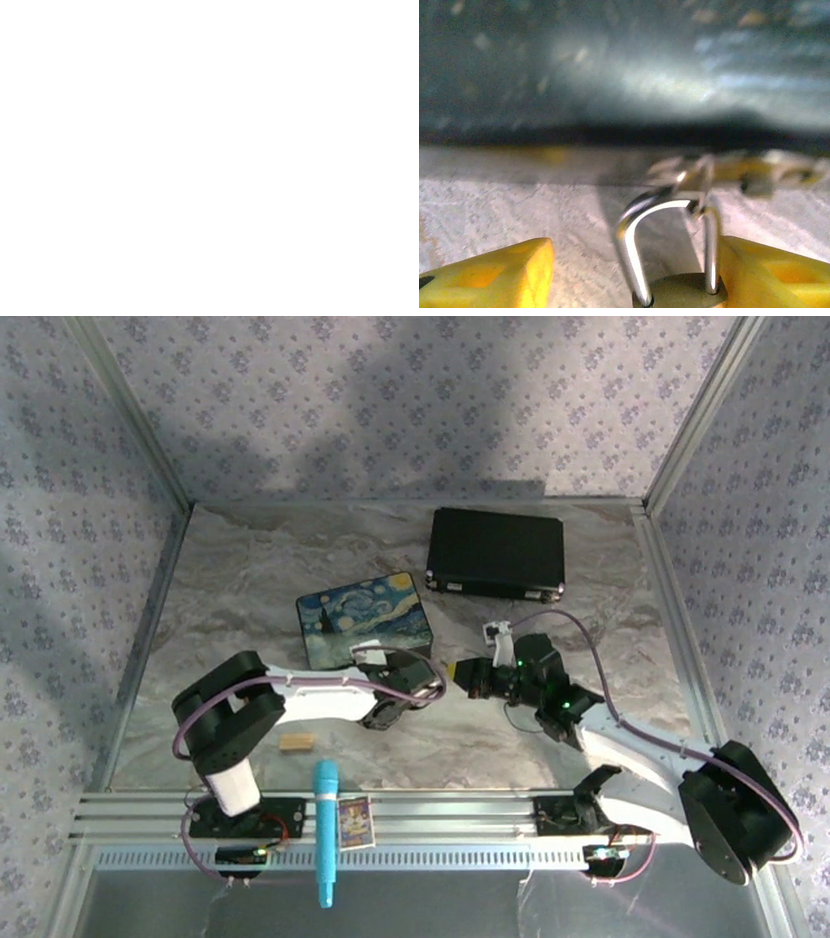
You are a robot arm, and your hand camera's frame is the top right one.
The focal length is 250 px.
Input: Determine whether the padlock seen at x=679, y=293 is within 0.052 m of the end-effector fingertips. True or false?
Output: True.
